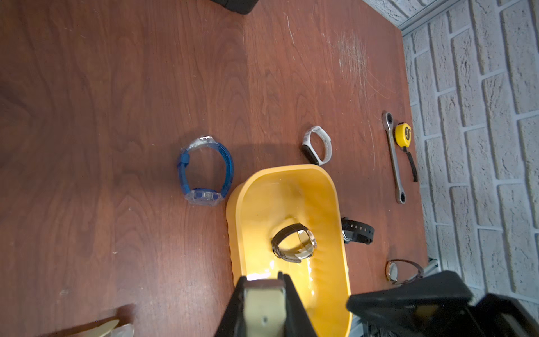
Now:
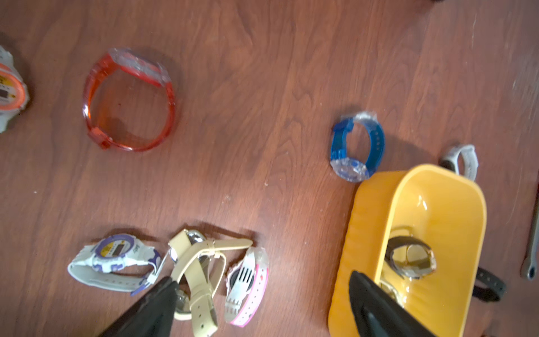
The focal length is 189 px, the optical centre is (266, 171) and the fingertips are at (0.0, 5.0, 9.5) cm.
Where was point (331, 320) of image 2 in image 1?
out of view
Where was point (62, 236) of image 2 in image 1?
out of view
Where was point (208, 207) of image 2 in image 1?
[38, 317]
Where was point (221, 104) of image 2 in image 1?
[7, 196]
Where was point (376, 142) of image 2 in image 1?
[227, 158]
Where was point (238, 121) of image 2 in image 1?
[43, 205]
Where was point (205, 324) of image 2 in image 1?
out of view
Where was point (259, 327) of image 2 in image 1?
out of view
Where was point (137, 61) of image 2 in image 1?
out of view
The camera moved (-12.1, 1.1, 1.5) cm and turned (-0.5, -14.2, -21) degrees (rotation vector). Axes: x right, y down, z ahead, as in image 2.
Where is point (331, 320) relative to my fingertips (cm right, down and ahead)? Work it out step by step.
In image 1: out of view, so can't triangulate
Depth by eye ≈ 23.9 cm
Right of the camera ≈ 8.3 cm
Down from the camera ≈ 17.6 cm
Offset = (right, down, depth) − fingertips = (8.3, 17.6, 23.9) − (0.0, 5.0, 9.5) = (8.3, 12.6, 14.4) cm
If I closed now, would that point be between the fingertips? no
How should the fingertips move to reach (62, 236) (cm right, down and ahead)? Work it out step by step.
In image 1: out of view, so can't triangulate
Depth by eye ≈ 16.1 cm
Right of the camera ≈ -17.4 cm
Down from the camera ≈ 5.2 cm
Offset = (right, down, depth) − fingertips = (-17.4, 5.2, 16.1) − (0.0, 5.0, 9.5) = (-17.4, 0.2, 6.6) cm
If I closed now, would that point be between the fingertips? no
